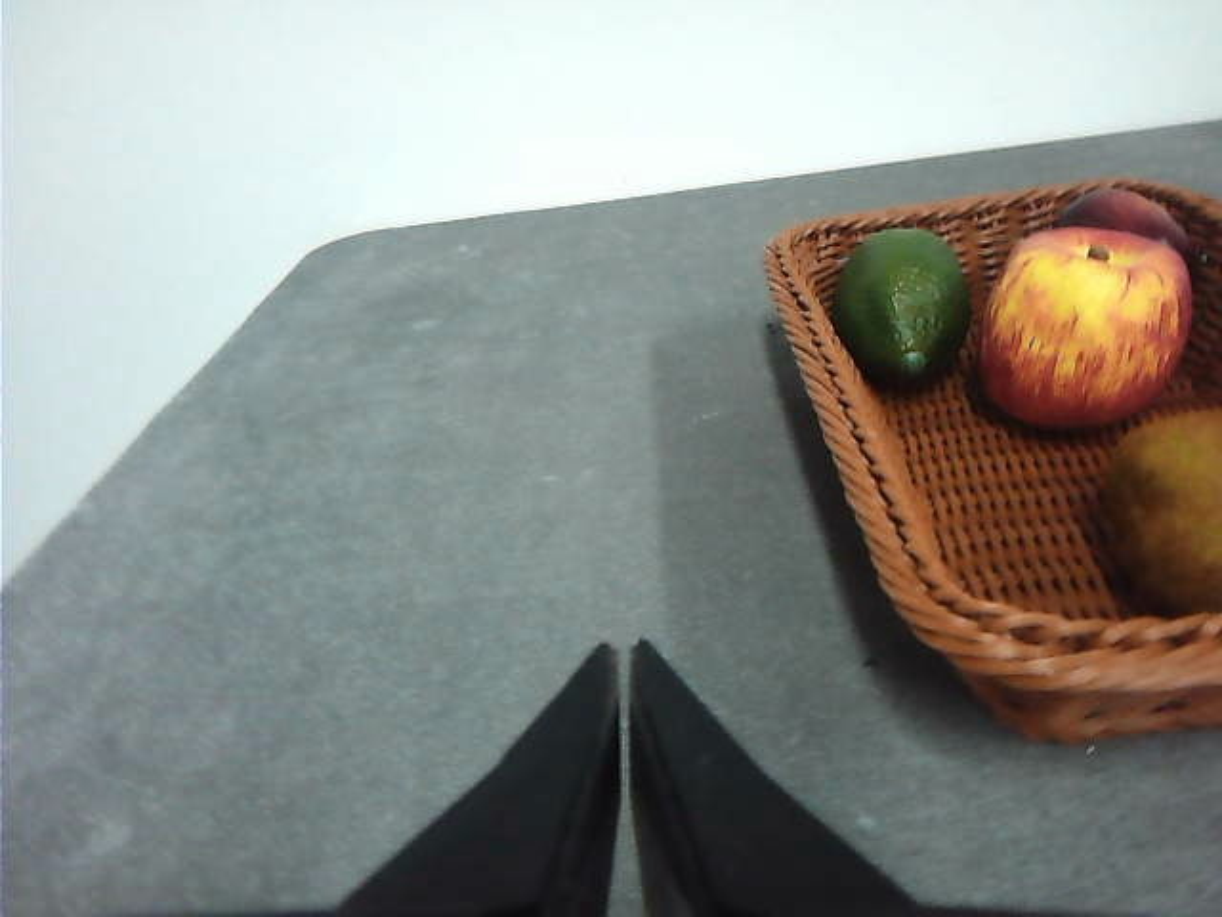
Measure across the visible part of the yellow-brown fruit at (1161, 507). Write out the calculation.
True size ~ 5.7 cm
Opposite edges: (1161, 413), (1161, 604)
Size in pixels = 604 - 413 = 191 px
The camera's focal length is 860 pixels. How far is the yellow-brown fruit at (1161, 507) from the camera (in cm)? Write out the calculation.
Distance = focal length * true size / size in pixels = 860 * 5.7 / 191 = 25.7 cm
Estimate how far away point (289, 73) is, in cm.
65.7
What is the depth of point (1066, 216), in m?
0.365
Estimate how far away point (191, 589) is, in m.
0.341
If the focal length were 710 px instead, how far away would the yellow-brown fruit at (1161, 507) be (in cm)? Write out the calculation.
Distance = focal length * true size / size in pixels = 710 * 5.7 / 191 = 21.2 cm
